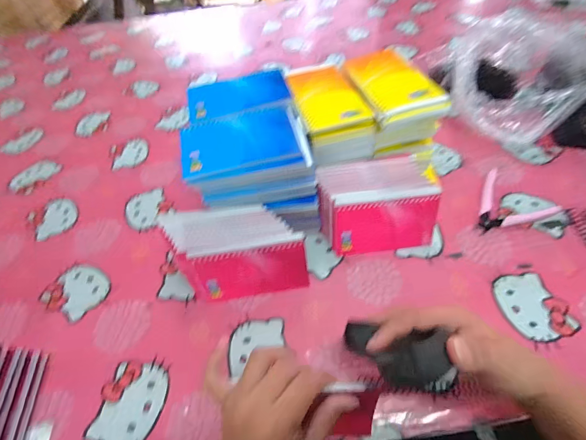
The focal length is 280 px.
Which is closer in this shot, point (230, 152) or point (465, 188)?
point (230, 152)

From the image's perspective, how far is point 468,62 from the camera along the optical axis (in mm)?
472

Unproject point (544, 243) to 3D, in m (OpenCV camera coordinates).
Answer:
(0.332, 0.031, 0.376)

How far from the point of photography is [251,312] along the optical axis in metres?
0.352

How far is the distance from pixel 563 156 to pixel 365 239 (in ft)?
1.236

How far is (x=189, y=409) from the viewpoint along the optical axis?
296 mm

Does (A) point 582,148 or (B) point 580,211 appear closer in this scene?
(B) point 580,211

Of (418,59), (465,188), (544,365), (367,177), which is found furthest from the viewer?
(418,59)

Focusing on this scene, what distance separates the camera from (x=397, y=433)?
0.899 ft

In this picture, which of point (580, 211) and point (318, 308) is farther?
point (580, 211)

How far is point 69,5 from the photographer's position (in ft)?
6.580

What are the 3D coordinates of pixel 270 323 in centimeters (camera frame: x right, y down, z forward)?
(-2.7, 12.4, 34.1)

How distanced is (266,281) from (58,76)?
82.7 cm

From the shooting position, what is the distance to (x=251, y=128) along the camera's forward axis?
1.096ft

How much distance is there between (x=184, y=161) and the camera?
12.30 inches

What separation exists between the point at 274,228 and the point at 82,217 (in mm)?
335

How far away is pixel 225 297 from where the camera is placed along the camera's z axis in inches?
13.88

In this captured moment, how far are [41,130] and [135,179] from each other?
0.987 ft

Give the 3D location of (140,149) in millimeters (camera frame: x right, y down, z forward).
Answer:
(-295, -137, 551)

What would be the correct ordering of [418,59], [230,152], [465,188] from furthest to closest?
[418,59]
[465,188]
[230,152]

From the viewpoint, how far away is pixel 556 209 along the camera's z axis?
40.0cm

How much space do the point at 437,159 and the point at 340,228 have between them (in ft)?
0.792

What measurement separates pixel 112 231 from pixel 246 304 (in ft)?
0.824
